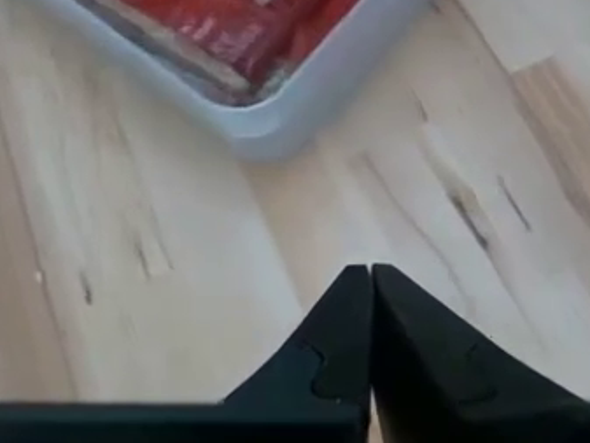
Input: How far away does point (578, 349) sit from the point where this was shot? (Unit: centimetres) Round it. Just the number.
Output: 22
Input: Give me the depth of point (133, 382). (Unit: centimetres) Round it. Just the number.
Output: 23
Input: Compute the depth of point (447, 130) in camera coordinates. (Unit: centimetres) Round it. Just the number.
Output: 26
Input: I wonder if point (291, 239) is further away from the camera than point (161, 20).
Output: yes
Input: If I drew a straight line from point (291, 239) to point (447, 130), how long would it be? (Unit: centimetres) Round it. Just the number.
Output: 9
Input: the camera and point (188, 281) more than 50 centimetres apart?
Output: no
Input: What's the distance from my viewpoint to point (188, 263)? (Unit: centimetres) Round it. Just the number.
Output: 25
